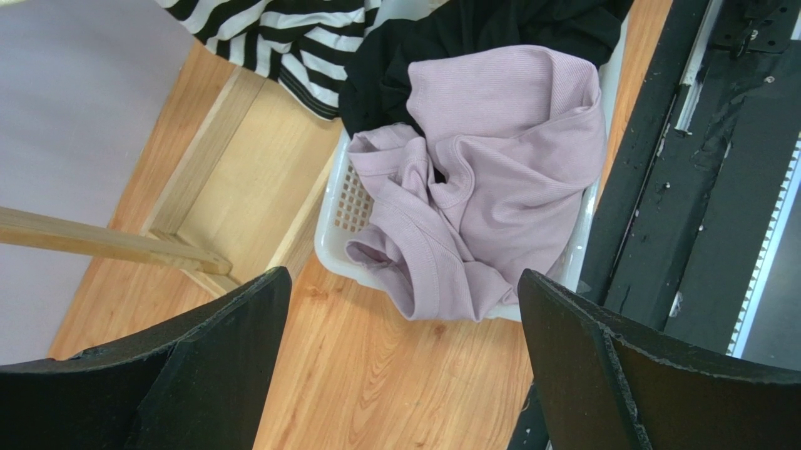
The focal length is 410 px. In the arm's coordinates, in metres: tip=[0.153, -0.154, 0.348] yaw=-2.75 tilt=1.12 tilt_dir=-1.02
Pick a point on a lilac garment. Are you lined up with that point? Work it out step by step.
Lilac garment: at (504, 102)
Going straight down, the gripper lands at: (484, 304)
Gap right in the image ~ 0.028 m
Gap up in the image ~ 0.167 m
Image right, in the arm's axes = (cos(yaw), sin(yaw)) = (cos(-2.75), sin(-2.75)) = (-0.924, -0.382)
Image up, in the arm's axes = (-sin(yaw), cos(yaw)) = (0.382, -0.924)
Move = gap right * image right + gap up * image up = 0.028 * (-0.924, -0.382) + 0.167 * (0.382, -0.924) = (0.038, -0.165) m
Goal = tip + move = (0.153, -0.154) + (0.038, -0.165) = (0.191, -0.319) m
Length of the move = sqrt(0.038**2 + (-0.165)**2) = 0.169 m
Lined up (within 0.02 m)? 0.169 >= 0.02, so no
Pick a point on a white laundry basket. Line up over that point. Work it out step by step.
White laundry basket: at (346, 210)
Going straight down, the gripper lands at: (484, 304)
Gap right in the image ~ -0.155 m
Gap up in the image ~ 0.106 m
Image right, in the arm's axes = (cos(yaw), sin(yaw)) = (cos(-2.75), sin(-2.75)) = (-0.924, -0.382)
Image up, in the arm's axes = (-sin(yaw), cos(yaw)) = (0.382, -0.924)
Move = gap right * image right + gap up * image up = -0.155 * (-0.924, -0.382) + 0.106 * (0.382, -0.924) = (0.184, -0.039) m
Goal = tip + move = (0.153, -0.154) + (0.184, -0.039) = (0.337, -0.193) m
Length of the move = sqrt(0.184**2 + (-0.039)**2) = 0.188 m
Lined up before moving (within 0.02 m)? 0.188 >= 0.02, so no
